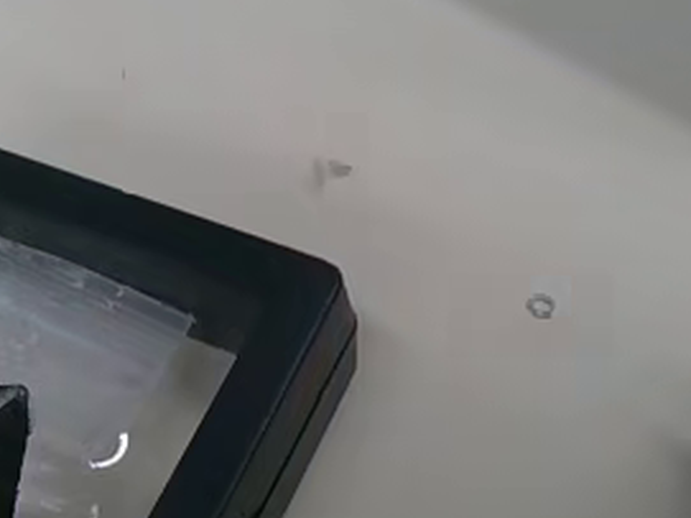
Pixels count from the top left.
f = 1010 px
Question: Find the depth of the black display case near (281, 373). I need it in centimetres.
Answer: Approximately 10 centimetres.

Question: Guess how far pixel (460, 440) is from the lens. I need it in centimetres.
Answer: Approximately 12 centimetres.

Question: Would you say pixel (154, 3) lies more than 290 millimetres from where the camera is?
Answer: No.

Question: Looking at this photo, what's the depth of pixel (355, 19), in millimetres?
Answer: Approximately 156 millimetres.

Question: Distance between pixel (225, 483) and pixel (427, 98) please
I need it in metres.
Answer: Approximately 0.07 metres.

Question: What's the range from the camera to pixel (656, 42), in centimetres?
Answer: Approximately 15 centimetres.

